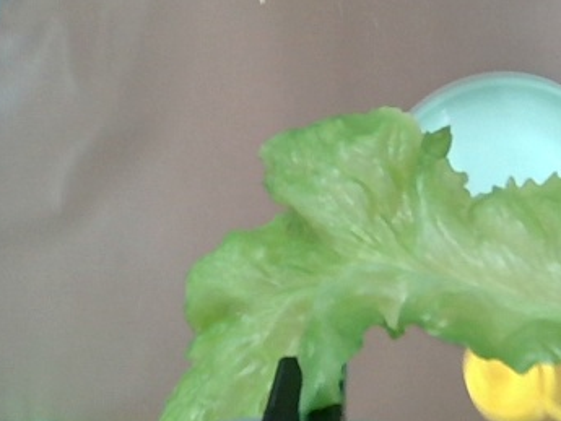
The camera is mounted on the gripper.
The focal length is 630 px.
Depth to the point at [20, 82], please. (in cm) 89.1
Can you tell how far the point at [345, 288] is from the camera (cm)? 17.7
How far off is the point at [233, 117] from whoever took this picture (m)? 0.663
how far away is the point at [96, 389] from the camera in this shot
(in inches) 26.3
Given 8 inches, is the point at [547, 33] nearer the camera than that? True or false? false
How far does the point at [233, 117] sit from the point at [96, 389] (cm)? 30.6
